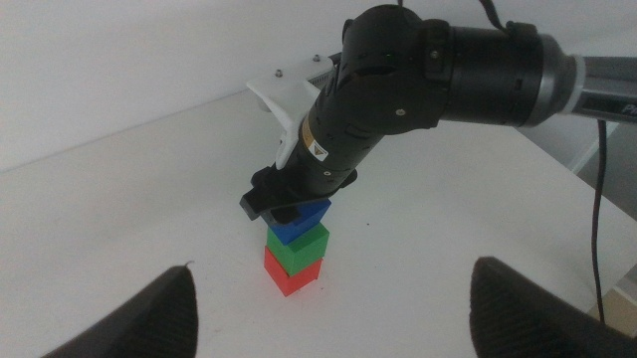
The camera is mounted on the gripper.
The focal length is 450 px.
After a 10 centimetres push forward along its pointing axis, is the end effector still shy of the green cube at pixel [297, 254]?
yes
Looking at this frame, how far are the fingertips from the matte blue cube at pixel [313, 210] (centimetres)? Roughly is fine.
33 centimetres
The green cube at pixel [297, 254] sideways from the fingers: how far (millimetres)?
left 27 millimetres
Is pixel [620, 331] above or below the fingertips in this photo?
below
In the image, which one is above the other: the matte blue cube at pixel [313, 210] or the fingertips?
the matte blue cube at pixel [313, 210]
